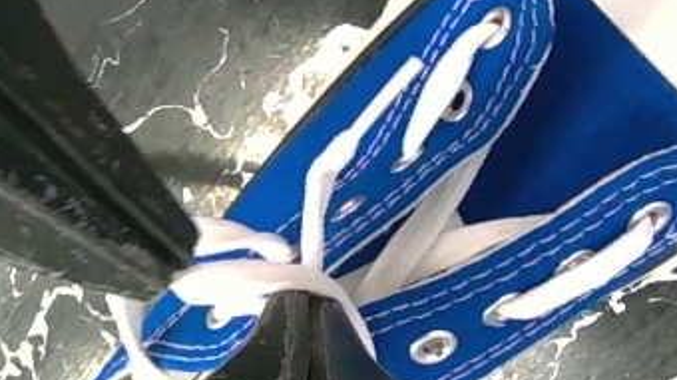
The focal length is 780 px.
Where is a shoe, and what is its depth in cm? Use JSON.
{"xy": [626, 56], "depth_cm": 15.4}
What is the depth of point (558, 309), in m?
0.166
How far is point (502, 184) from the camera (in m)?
0.167
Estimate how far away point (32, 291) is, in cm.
28.1
